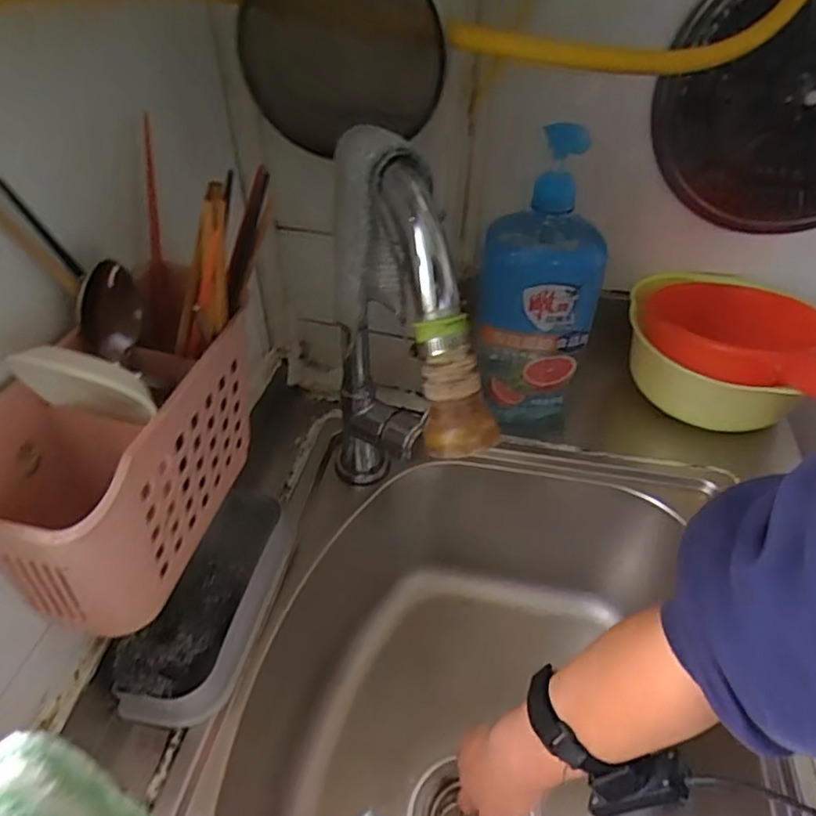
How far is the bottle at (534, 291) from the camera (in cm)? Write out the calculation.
Edges: (566, 121), (514, 425)
Real size ≈ 28.9 cm
Size in the image = √((566 − 514)² + (425 − 121)²) = 308 px
Focal length ≈ 610 px
Depth = focal length × real size ÷ size in the image = 610 × 28.9 ÷ 308 = 57.2 cm
